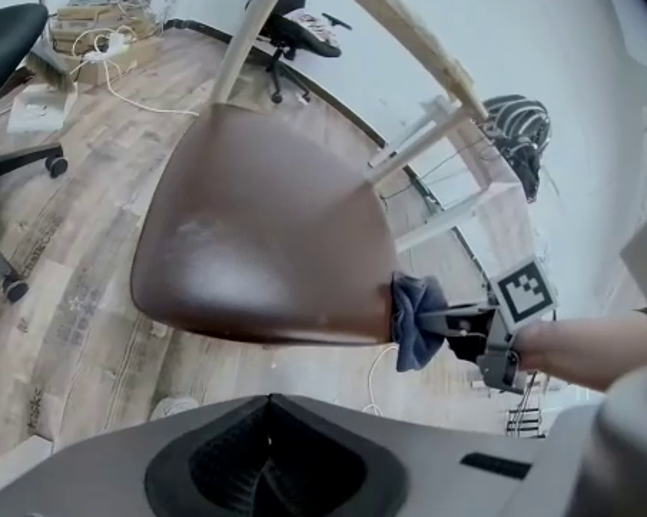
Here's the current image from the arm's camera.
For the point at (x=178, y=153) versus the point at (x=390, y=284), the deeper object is the point at (x=390, y=284).
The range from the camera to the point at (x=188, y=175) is 0.187 meters.
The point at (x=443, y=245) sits 2.365 meters from the camera.
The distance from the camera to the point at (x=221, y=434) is 0.055 meters.
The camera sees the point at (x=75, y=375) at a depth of 0.229 meters.
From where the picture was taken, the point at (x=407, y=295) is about 0.332 meters away.
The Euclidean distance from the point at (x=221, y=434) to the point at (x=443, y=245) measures 2.682 meters.
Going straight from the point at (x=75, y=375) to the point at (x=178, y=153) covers 0.531 meters.
